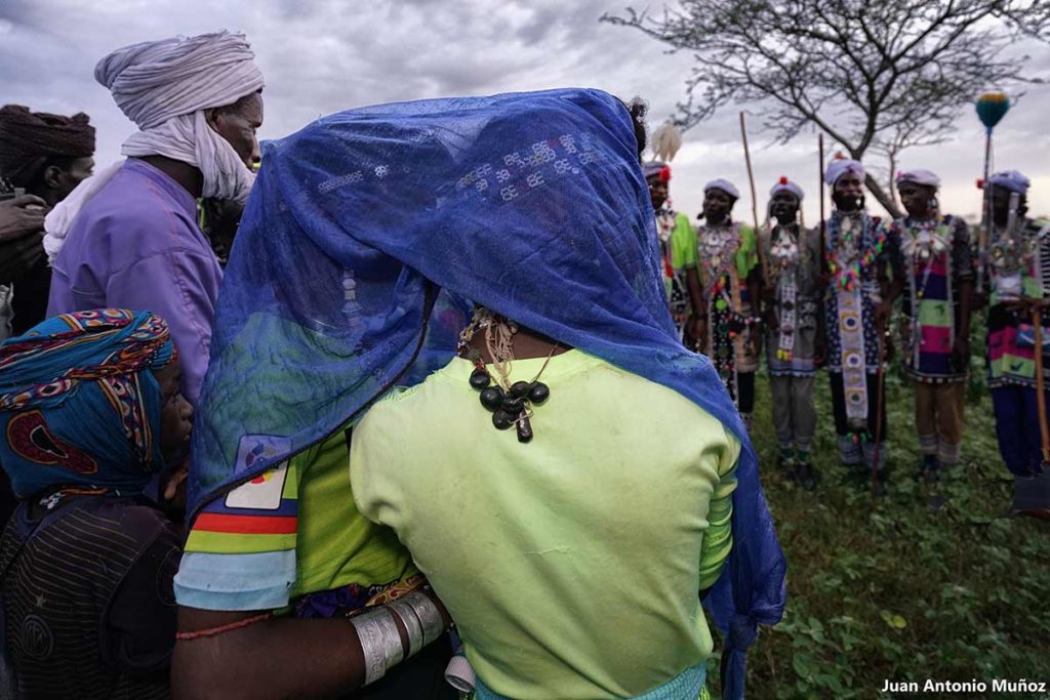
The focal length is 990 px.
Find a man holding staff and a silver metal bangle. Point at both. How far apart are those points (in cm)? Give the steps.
Man holding staff: pixel (856, 317), depth ≈ 465.3 cm
Silver metal bangle: pixel (370, 645), depth ≈ 120.9 cm
Offset in the image plane ≈ 182.1 cm
Depth offset = 465.3 - 120.9 = 344.4 cm
Total distance = √(offset in the image plane² + depth offset²) = √(182.1² + 344.4²) = 389.6 cm
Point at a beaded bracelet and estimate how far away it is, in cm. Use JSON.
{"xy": [223, 627], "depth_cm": 108.9}
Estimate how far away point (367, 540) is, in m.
1.24
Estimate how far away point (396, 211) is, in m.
1.18
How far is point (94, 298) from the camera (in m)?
1.80
